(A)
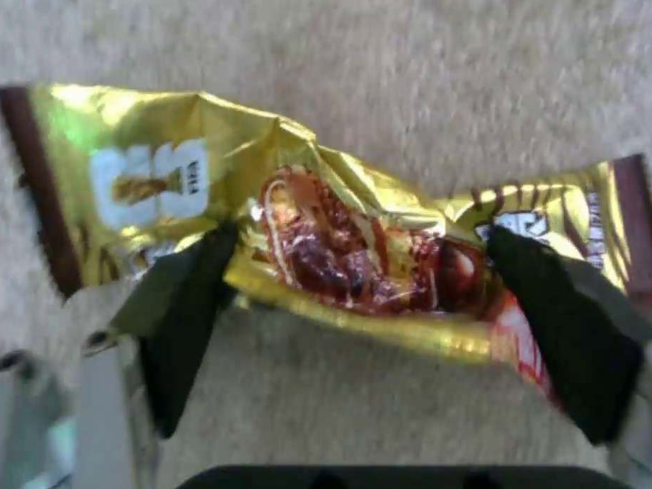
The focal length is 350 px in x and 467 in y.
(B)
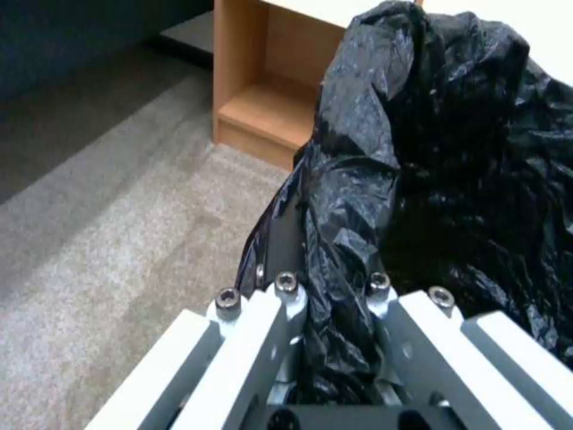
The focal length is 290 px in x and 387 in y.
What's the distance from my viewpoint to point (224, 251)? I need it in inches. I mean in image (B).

21.2 in

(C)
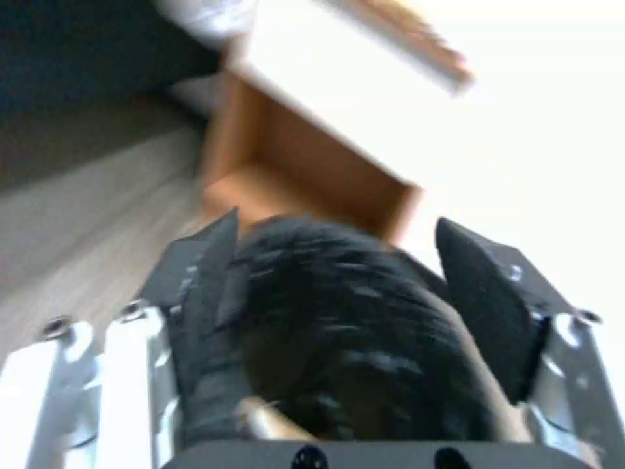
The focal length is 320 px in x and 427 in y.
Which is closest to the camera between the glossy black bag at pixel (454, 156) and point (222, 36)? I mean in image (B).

the glossy black bag at pixel (454, 156)

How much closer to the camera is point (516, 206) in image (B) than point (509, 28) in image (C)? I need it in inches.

21.2 in

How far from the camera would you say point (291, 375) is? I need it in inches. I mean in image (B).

3.7 in

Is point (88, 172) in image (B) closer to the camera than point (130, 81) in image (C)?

no

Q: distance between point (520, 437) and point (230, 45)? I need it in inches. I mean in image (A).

5.8 in

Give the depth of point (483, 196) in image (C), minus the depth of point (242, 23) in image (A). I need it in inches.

28.5 in

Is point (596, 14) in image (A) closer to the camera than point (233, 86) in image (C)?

yes

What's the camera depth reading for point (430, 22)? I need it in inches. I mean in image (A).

4.8 in

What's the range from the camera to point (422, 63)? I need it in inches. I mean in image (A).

4.8 in

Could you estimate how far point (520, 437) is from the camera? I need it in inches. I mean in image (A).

4.6 in

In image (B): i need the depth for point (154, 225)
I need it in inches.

21.6 in

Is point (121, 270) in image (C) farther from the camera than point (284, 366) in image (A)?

yes

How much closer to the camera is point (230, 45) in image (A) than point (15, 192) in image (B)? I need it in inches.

16.5 in

